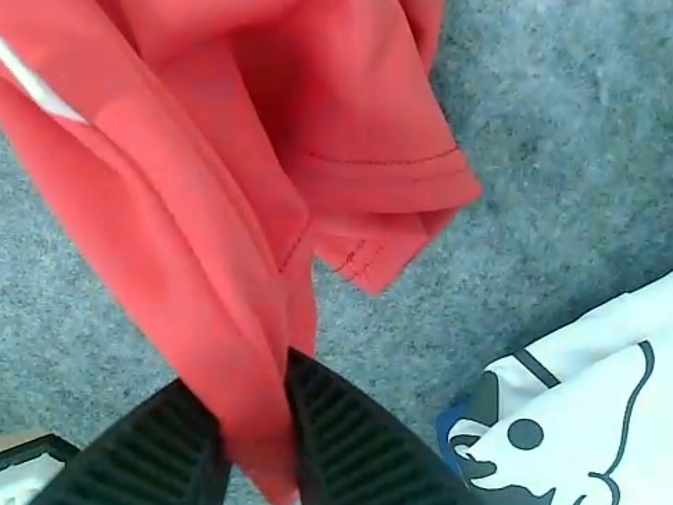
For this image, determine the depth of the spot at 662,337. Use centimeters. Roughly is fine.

Roughly 21 centimeters.

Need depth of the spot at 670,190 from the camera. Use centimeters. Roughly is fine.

Roughly 23 centimeters.

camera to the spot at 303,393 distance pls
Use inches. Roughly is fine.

Roughly 5 inches.

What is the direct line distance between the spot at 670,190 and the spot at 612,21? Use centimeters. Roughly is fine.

Roughly 7 centimeters.

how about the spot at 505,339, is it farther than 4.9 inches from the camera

Yep.

